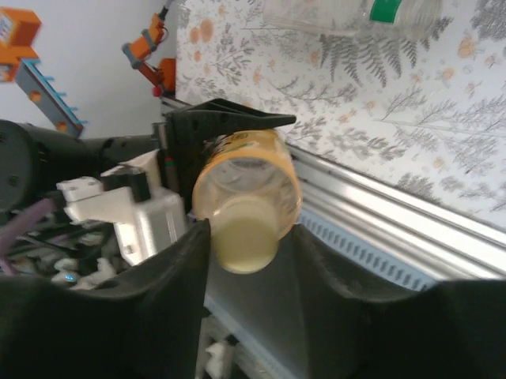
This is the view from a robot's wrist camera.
toward the bottle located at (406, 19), the camera-relative depth direction for the white cap located at (245, 225): farther
For the white cap located at (245, 225) versus the bottle in the camera frame, the vertical direction is down.
Since the bottle won't move, the white cap located at (245, 225) must go to the right in the image to meet it.
